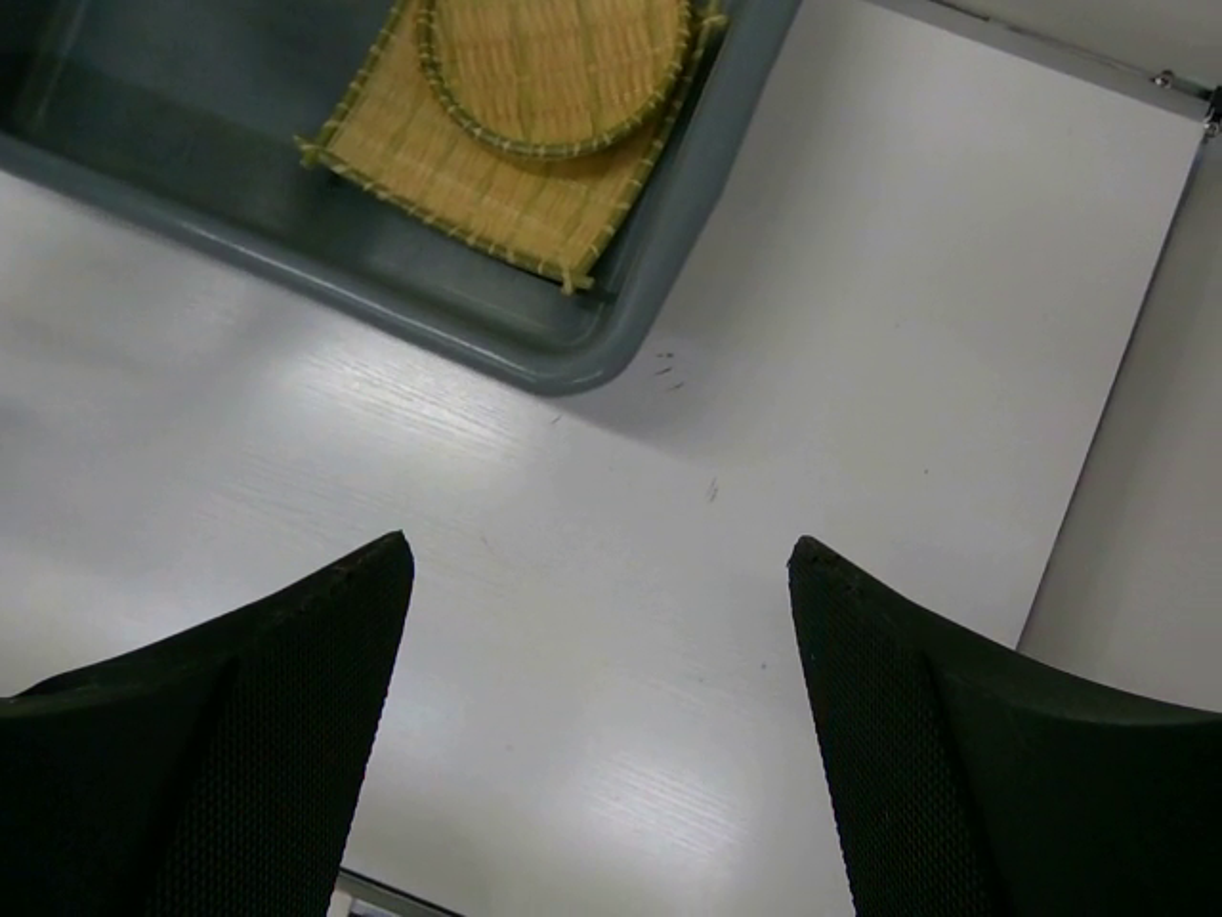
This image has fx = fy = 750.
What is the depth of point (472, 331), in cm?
37.7
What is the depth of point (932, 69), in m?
0.53
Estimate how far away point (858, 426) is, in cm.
51.8
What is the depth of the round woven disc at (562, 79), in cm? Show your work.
True size ≈ 16.2 cm
Edge pixels: (428, 79), (678, 79)
Size in pixels = 678 - 428 = 250 px
Depth = focal length · true size / size in pixels = 750 · 16.2 / 250 = 48.6 cm
